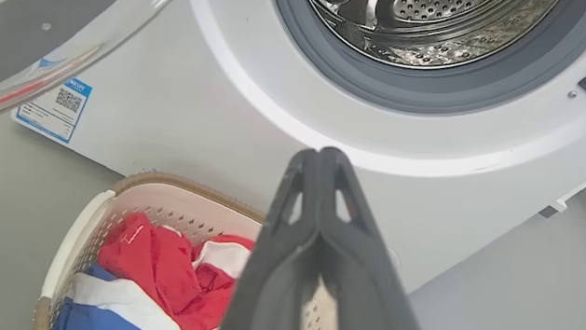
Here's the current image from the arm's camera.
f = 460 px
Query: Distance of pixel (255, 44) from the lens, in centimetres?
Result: The depth is 48.5 centimetres.
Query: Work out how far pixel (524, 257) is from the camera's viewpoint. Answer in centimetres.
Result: Depth: 115.1 centimetres.
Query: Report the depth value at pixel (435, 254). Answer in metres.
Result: I'd estimate 0.644 metres.
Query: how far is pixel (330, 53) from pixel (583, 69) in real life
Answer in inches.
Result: About 10.6 inches.
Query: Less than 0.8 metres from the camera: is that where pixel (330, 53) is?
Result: Yes
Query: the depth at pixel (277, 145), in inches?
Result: Pixel (277, 145) sits about 21.6 inches away.
